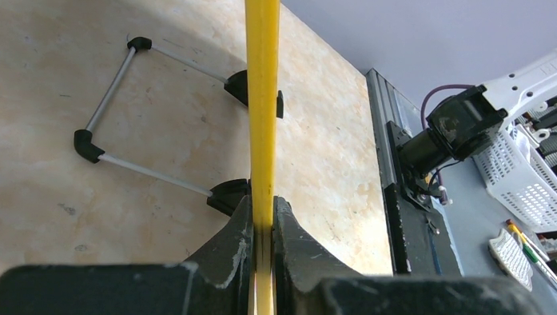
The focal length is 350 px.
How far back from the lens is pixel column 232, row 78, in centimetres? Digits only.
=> 38
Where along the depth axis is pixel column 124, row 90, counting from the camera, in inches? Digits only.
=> 11
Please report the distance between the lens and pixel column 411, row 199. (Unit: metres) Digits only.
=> 0.51
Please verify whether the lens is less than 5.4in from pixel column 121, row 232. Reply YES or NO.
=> NO
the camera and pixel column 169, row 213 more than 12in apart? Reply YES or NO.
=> NO
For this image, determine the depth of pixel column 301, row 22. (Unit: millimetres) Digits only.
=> 692
